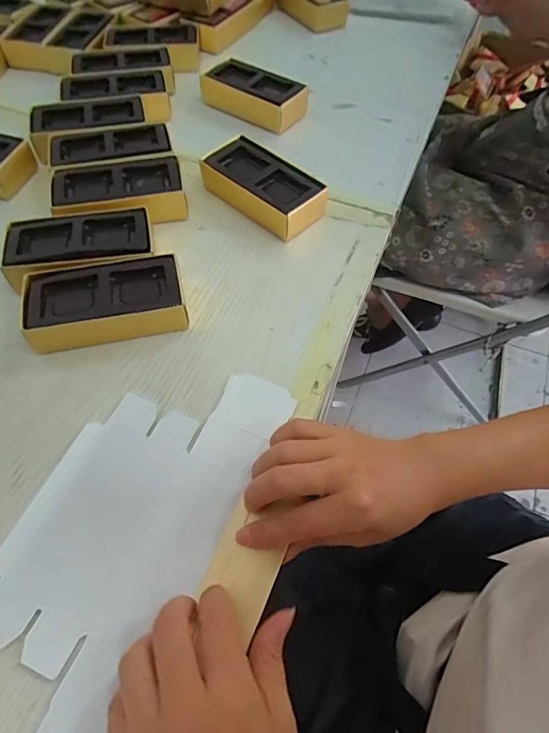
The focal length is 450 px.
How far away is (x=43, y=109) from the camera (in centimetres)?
46.5

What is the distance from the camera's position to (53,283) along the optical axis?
34.0cm

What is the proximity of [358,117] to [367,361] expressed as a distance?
67.4cm

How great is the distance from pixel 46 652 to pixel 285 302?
0.28m

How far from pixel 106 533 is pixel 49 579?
37 millimetres

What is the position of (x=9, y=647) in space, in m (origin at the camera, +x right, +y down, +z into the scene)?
(-0.140, 0.149, 0.238)

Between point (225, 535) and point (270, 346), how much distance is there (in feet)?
0.46

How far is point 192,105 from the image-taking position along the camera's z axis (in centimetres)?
53.5

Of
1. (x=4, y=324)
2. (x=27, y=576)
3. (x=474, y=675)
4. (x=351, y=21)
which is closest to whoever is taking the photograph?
(x=27, y=576)

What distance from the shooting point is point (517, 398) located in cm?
115.9

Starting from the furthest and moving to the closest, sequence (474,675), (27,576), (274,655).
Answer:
(474,675) → (27,576) → (274,655)

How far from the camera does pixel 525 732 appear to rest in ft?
0.73

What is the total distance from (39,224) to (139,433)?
8.20 inches

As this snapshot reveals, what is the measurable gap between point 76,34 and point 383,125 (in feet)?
1.39

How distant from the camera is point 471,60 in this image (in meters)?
1.30

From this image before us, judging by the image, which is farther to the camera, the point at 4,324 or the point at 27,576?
the point at 4,324

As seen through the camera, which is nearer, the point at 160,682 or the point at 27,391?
the point at 160,682

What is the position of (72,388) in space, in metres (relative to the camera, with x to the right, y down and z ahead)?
(-0.145, 0.016, 0.323)

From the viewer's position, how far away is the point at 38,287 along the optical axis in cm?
33.8

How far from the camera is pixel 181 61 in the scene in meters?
0.56

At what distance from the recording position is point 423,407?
112.4 cm

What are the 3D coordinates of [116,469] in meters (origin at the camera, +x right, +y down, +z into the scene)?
(-0.102, 0.067, 0.290)

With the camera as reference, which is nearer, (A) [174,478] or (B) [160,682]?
(B) [160,682]
